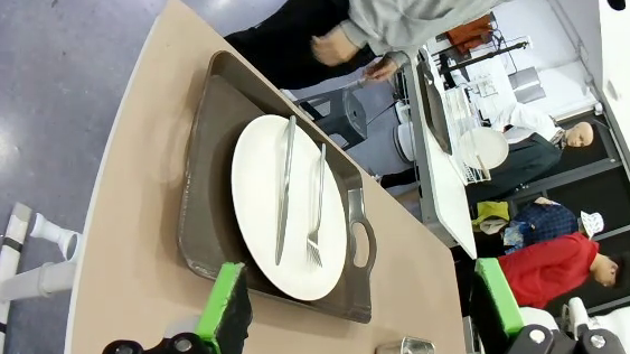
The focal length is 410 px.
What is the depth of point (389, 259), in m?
0.830
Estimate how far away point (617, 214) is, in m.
3.789
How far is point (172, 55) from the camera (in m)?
0.437
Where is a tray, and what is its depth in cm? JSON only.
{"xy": [235, 95], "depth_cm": 52.3}
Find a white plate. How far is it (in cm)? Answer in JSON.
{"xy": [260, 152], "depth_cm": 51.2}
